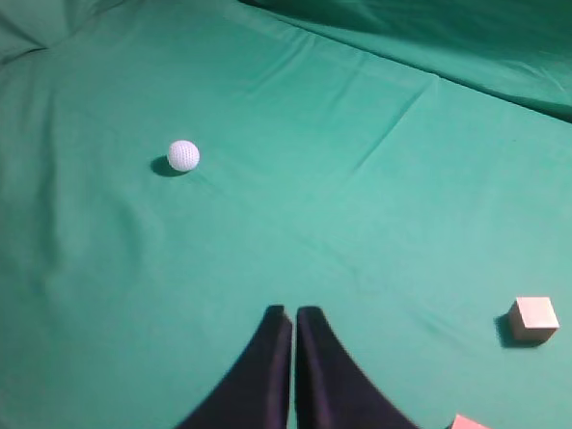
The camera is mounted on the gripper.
| lens-to-point at (x=231, y=356) distance | 463 mm |
| the point at (x=242, y=134) vs the point at (x=56, y=26) farther | The point at (x=56, y=26) |
| 3D dist the point at (x=568, y=279) to the point at (x=131, y=346) | 444 mm |
| the point at (x=476, y=137) distance to camera | 622 mm |
| Distance (the point at (x=231, y=356), the point at (x=476, y=137)) | 417 mm |
| Euclidean distance the point at (x=242, y=134) to the point at (x=56, y=26) | 464 mm |
